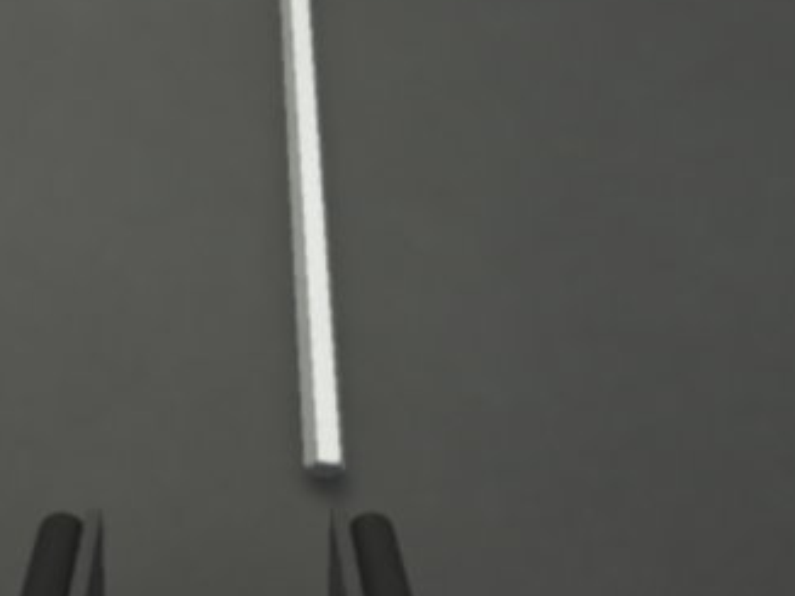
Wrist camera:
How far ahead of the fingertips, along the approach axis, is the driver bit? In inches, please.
1.5 inches.
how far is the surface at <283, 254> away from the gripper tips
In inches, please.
1.5 inches.
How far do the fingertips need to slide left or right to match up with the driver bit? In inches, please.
0.4 inches right.
